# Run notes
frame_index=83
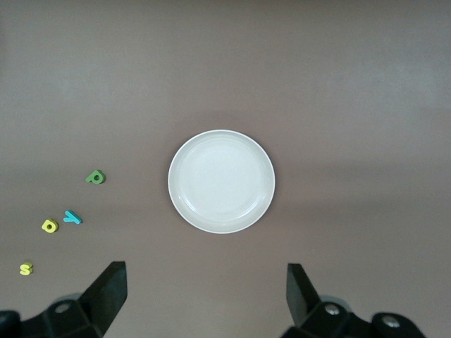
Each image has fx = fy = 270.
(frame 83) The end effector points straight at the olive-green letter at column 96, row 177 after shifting 243 millimeters to the left and 3 millimeters up.
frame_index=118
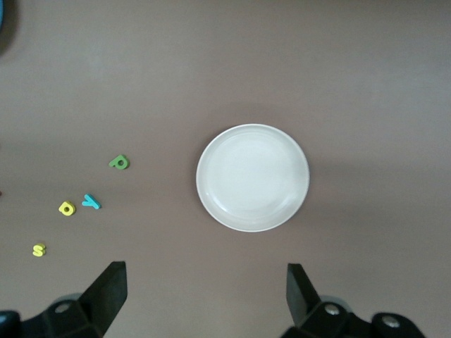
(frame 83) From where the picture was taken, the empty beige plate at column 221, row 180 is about 526 millimeters away.
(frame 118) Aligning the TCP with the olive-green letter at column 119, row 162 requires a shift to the left.
